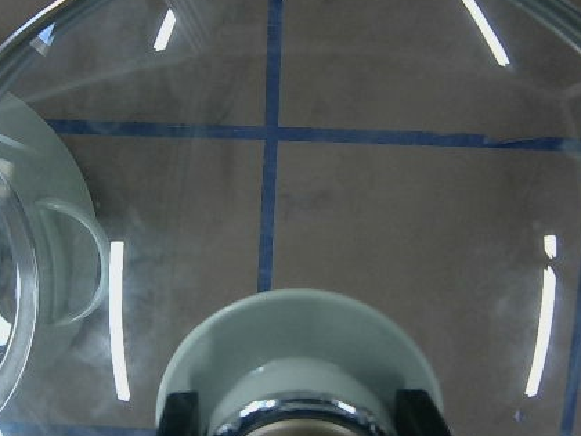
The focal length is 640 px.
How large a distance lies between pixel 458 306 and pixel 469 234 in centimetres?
5.5

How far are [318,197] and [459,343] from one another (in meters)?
0.154

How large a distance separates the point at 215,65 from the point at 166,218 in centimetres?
11.0

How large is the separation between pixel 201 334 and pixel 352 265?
32.8 centimetres

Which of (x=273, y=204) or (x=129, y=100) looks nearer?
(x=129, y=100)

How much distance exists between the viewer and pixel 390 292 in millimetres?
484

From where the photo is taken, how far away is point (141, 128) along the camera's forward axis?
42.9cm

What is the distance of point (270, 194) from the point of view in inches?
18.45

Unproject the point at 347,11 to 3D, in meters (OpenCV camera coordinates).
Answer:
(0.033, -0.119, 0.366)

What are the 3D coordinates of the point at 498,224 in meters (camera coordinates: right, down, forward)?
(0.151, 0.005, 0.476)

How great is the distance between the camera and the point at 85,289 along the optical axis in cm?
37.6

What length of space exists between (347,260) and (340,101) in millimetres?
117

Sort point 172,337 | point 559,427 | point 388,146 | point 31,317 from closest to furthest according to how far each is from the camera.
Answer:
1. point 31,317
2. point 172,337
3. point 388,146
4. point 559,427

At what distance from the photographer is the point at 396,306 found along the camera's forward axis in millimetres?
486

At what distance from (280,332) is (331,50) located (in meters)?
0.297

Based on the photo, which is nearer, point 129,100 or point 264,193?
point 129,100

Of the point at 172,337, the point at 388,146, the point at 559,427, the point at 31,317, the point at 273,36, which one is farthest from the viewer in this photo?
the point at 559,427

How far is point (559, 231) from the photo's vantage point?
0.478 meters

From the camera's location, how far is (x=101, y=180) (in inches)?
15.86

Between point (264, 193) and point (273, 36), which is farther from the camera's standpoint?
point (264, 193)

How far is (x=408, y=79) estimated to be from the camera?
452 millimetres

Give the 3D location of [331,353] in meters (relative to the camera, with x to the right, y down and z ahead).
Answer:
(0.010, 0.032, 0.156)

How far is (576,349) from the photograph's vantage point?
496 millimetres
